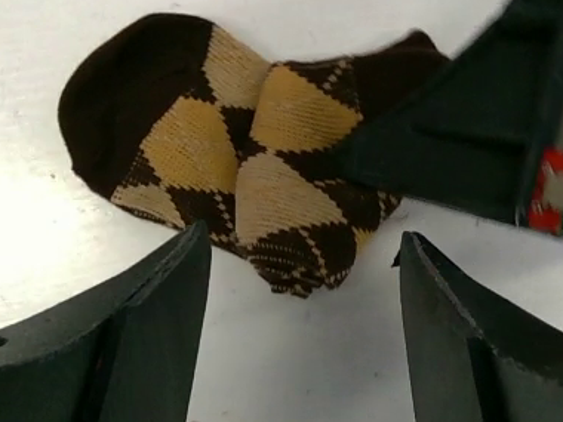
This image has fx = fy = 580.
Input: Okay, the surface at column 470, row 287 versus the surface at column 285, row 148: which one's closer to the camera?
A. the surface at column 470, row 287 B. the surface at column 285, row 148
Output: A.
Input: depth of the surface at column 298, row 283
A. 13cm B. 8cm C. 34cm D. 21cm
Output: D.
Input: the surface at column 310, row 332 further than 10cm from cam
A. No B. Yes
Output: B.
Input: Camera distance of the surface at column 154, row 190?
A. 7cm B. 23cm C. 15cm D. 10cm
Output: B.
